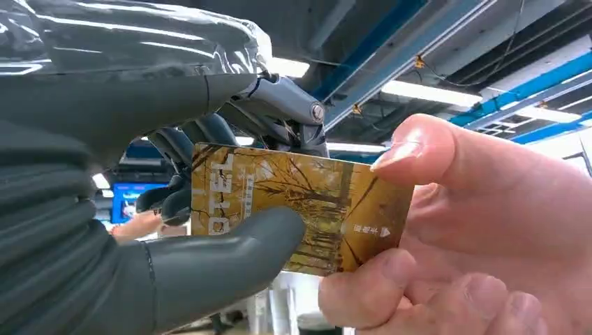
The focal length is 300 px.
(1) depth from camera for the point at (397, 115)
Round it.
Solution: About 380 cm from the camera.
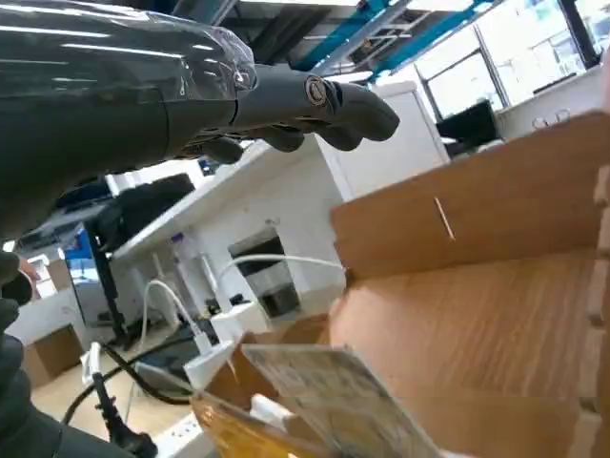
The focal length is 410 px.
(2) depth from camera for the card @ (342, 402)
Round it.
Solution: About 11 cm from the camera.
